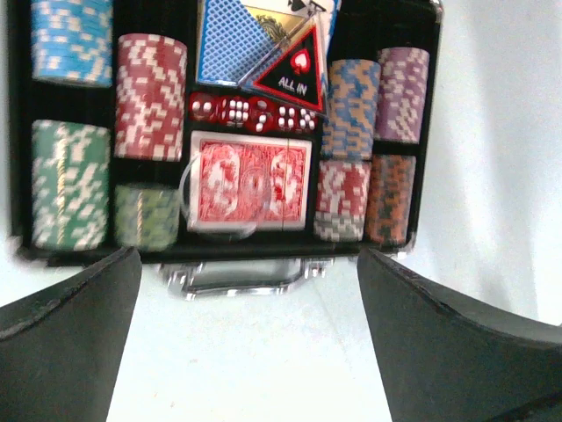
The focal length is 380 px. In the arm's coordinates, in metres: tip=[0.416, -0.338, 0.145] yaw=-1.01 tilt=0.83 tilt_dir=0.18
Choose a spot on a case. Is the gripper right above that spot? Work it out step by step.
Case: at (379, 24)
Going straight down, the gripper lands at: (187, 220)
Offset right in the picture ≈ 0.147 m
Offset up in the picture ≈ 0.139 m
Picture right, in the arm's axes = (cos(yaw), sin(yaw)) = (cos(-1.01), sin(-1.01)) = (0.532, -0.847)
Picture up, in the arm's axes = (-sin(yaw), cos(yaw)) = (0.847, 0.532)
Move = offset right × picture right + offset up × picture up = 0.147 × (0.532, -0.847) + 0.139 × (0.847, 0.532) = (0.196, -0.051) m
Goal = tip + move = (0.416, -0.338) + (0.196, -0.051) = (0.612, -0.389) m
Length of the move = √(0.196² + (-0.051)²) = 0.203 m
Lined up (within 0.02 m)? 0.203 ≥ 0.02, so no
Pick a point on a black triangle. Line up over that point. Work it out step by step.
Black triangle: at (289, 83)
Going straight down, the gripper lands at: (187, 220)
Offset right in the picture ≈ 0.069 m
Offset up in the picture ≈ 0.090 m
Picture right, in the arm's axes = (cos(yaw), sin(yaw)) = (cos(-1.01), sin(-1.01)) = (0.532, -0.847)
Picture up, in the arm's axes = (-sin(yaw), cos(yaw)) = (0.847, 0.532)
Move = offset right × picture right + offset up × picture up = 0.069 × (0.532, -0.847) + 0.090 × (0.847, 0.532) = (0.113, -0.011) m
Goal = tip + move = (0.416, -0.338) + (0.113, -0.011) = (0.529, -0.349) m
Length of the move = √(0.113² + (-0.011)²) = 0.114 m
Already lined up (within 0.02 m)? 0.114 ≥ 0.02, so no
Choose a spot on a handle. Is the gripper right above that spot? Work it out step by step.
Handle: at (232, 289)
Going straight down, the gripper lands at: (187, 220)
Offset right in the picture ≈ 0.040 m
Offset up in the picture ≈ -0.061 m
Picture right, in the arm's axes = (cos(yaw), sin(yaw)) = (cos(-1.01), sin(-1.01)) = (0.532, -0.847)
Picture up, in the arm's axes = (-sin(yaw), cos(yaw)) = (0.847, 0.532)
Move = offset right × picture right + offset up × picture up = 0.040 × (0.532, -0.847) + (-0.061) × (0.847, 0.532) = (-0.030, -0.066) m
Goal = tip + move = (0.416, -0.338) + (-0.030, -0.066) = (0.386, -0.404) m
Length of the move = √((-0.030)² + (-0.066)²) = 0.072 m
Lined up (within 0.02 m)? 0.072 ≥ 0.02, so no
